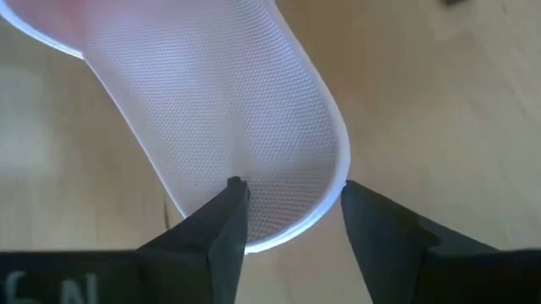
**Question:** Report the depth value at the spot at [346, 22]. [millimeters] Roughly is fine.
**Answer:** 120

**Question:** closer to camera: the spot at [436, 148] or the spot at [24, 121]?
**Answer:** spot at [436, 148]

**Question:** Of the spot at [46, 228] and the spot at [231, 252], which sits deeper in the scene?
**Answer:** spot at [46, 228]

